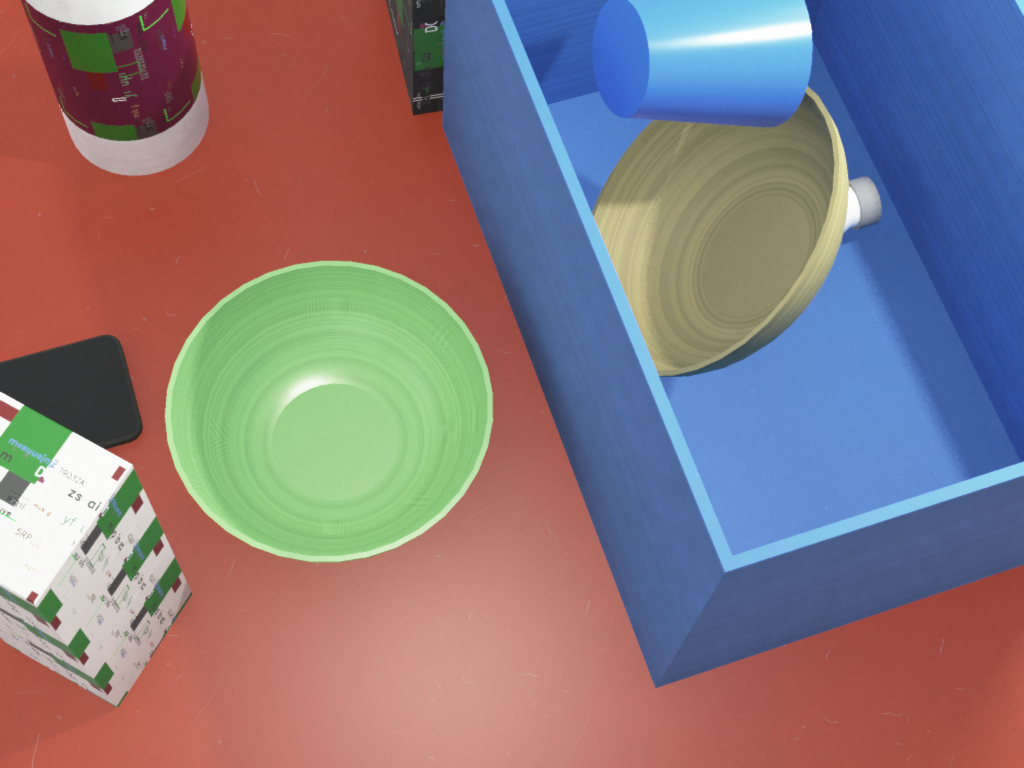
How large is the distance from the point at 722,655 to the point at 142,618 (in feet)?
1.006

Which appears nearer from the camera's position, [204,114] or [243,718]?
[243,718]

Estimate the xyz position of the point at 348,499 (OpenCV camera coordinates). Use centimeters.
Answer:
(-9.3, 6.6, 91.4)

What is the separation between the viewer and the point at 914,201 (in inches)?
38.72

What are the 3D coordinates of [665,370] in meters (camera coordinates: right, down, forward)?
(0.079, -0.007, 0.826)

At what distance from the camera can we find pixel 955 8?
2.856 ft

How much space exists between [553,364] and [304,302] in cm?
15.1

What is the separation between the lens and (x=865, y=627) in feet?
2.966

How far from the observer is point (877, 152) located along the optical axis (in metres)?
1.014

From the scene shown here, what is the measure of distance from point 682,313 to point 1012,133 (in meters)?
0.200

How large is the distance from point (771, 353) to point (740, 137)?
14.2 centimetres

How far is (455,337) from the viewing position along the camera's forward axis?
0.911m

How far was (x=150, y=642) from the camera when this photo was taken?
0.860 meters

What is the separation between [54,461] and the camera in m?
0.702

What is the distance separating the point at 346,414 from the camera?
0.935 m

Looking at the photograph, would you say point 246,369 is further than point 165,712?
Yes

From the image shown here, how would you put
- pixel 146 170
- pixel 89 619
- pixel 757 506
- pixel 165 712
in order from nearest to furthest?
1. pixel 89 619
2. pixel 165 712
3. pixel 757 506
4. pixel 146 170
